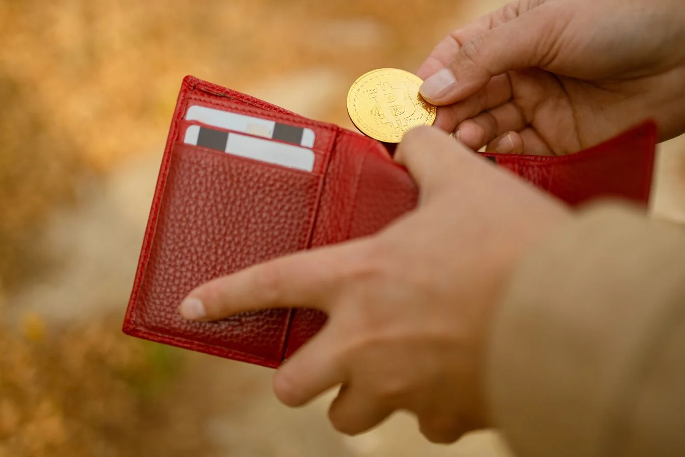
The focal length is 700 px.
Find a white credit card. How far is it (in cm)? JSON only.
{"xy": [251, 147], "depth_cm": 26.6}
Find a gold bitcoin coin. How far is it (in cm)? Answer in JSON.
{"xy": [388, 104], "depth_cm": 33.3}
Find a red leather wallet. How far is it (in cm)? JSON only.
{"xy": [304, 216], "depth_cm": 26.5}
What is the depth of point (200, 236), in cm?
26.7
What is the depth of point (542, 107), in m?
0.377
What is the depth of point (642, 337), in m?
0.183
